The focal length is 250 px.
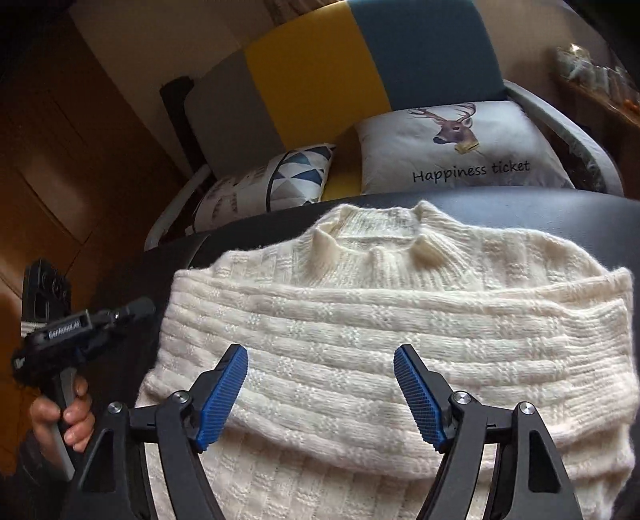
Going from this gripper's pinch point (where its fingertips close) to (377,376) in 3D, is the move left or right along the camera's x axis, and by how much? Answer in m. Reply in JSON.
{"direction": "right", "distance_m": 0.036}

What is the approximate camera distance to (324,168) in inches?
25.46

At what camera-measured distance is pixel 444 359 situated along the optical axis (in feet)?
0.436

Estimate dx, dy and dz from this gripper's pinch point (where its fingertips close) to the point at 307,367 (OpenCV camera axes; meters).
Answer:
(-0.009, 0.024, 0.036)

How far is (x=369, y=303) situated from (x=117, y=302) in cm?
64.4

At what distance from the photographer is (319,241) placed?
0.221m

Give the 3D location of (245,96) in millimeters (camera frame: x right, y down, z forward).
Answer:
(-251, -623, 632)

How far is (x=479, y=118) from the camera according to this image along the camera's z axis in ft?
1.252

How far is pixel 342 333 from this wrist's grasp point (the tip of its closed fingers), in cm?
4.3

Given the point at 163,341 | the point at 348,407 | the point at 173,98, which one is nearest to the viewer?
the point at 348,407

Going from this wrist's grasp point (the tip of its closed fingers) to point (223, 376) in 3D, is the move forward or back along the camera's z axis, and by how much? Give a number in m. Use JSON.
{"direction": "back", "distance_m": 0.043}

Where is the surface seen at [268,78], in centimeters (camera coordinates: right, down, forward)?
(-15.9, -63.6, 56.7)

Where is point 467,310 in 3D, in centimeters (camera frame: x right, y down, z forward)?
(9.8, 2.0, 14.1)

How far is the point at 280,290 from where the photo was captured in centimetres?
21.0

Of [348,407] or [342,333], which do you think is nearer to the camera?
[348,407]

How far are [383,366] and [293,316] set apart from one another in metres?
0.082

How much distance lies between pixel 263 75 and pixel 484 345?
86.2 cm

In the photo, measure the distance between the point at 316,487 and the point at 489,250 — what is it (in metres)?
0.222

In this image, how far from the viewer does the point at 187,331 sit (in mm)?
221

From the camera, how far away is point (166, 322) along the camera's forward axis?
23.7cm

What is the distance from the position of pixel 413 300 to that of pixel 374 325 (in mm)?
32

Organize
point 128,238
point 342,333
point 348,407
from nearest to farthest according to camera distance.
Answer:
point 348,407
point 342,333
point 128,238

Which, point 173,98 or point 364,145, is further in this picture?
point 173,98

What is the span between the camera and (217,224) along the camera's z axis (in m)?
0.677

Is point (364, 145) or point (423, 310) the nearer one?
point (423, 310)

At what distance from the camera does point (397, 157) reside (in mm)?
473

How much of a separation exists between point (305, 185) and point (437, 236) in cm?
46.0
